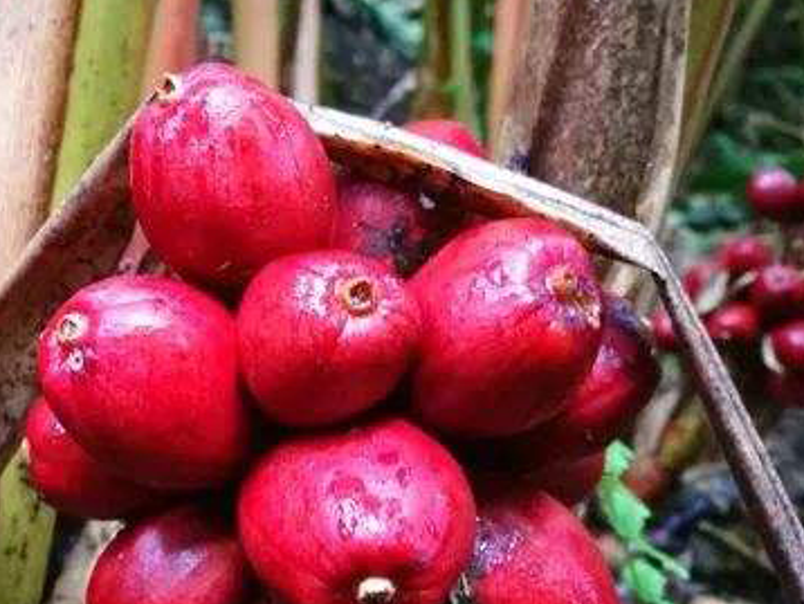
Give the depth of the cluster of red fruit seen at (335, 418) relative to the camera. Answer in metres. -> It's 0.232 m away.
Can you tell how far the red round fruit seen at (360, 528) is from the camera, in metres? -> It's 0.219 m away.
